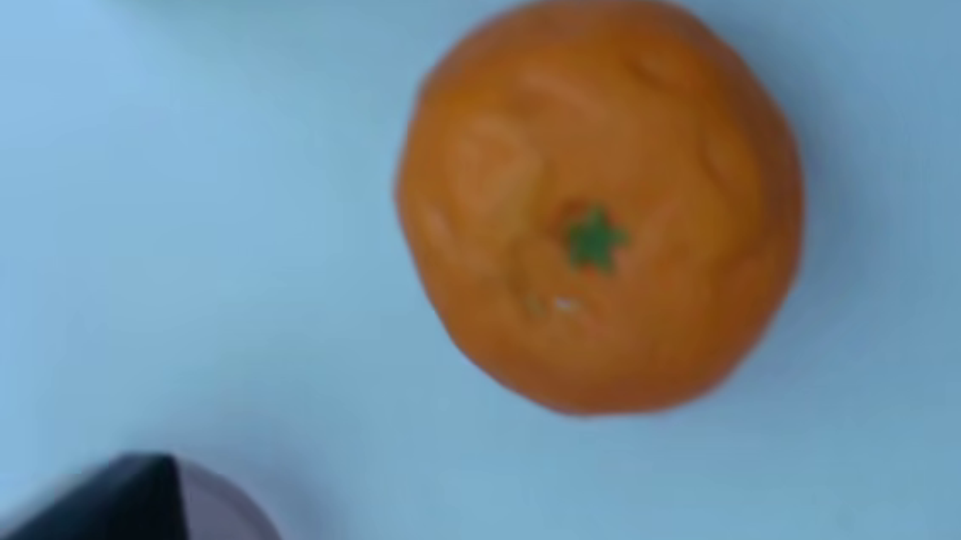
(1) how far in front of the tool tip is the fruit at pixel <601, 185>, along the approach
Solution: 48 mm.
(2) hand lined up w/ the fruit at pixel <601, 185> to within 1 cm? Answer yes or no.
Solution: No.
